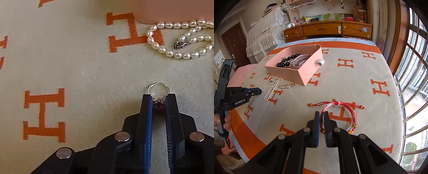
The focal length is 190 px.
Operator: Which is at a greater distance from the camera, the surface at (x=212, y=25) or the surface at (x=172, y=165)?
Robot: surface at (x=212, y=25)
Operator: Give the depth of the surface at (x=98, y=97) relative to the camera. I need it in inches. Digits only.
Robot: 6
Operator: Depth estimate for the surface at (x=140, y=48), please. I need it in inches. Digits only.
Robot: 6
